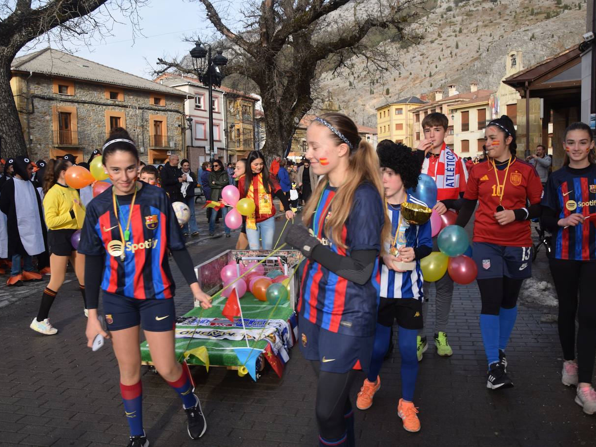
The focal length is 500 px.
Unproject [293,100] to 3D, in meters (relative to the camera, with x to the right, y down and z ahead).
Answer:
(-0.20, -5.71, 23.19)

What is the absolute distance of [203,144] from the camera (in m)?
55.7

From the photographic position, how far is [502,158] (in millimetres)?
4124

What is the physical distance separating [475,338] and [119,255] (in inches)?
153

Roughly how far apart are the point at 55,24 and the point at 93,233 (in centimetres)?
1199

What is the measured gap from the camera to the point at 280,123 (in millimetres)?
23014

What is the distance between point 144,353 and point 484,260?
3026 millimetres

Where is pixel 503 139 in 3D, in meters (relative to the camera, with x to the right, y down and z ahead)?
(1.68, -0.69, 4.08)

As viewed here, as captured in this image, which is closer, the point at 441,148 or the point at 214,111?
the point at 441,148

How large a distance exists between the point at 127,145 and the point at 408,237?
197cm

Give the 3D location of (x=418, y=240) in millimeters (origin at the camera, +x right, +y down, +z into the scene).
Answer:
(847, 119, 3515)

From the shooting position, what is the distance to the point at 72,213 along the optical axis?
5918mm

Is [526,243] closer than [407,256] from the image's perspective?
No

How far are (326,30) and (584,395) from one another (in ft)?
73.0

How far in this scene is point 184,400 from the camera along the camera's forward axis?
11.2 feet

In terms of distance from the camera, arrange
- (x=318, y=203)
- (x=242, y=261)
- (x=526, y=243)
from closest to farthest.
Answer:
(x=318, y=203) < (x=526, y=243) < (x=242, y=261)

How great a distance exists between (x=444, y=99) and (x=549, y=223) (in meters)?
71.8

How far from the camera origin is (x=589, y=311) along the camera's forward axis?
149 inches

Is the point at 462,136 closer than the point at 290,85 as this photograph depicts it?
No

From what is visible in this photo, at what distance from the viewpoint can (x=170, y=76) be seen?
170 ft

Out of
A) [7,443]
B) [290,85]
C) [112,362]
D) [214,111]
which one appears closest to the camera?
[7,443]

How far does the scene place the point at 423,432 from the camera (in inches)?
136

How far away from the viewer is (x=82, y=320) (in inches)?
250
